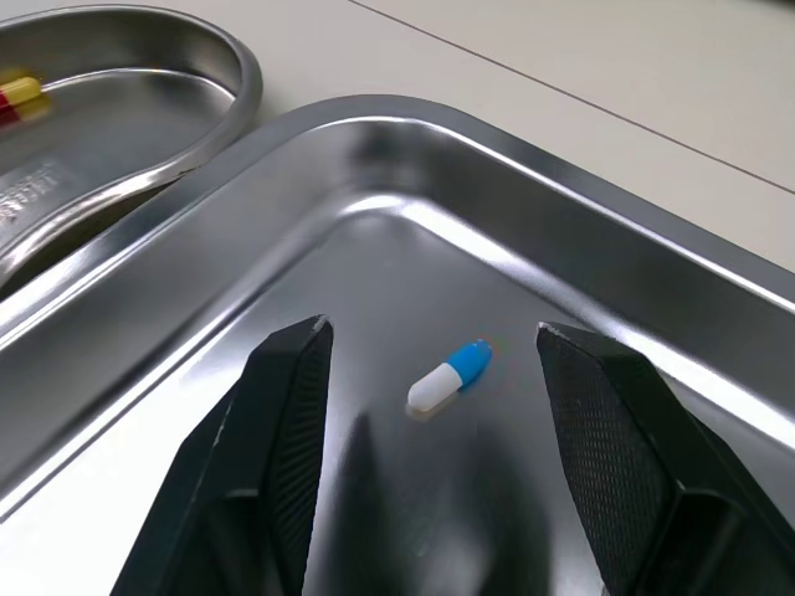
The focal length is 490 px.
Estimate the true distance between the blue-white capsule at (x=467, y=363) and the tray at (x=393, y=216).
Approximately 2.2 inches
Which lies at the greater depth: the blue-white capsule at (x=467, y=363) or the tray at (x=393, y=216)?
The tray
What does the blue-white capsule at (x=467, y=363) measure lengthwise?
Approximately 1.1 inches
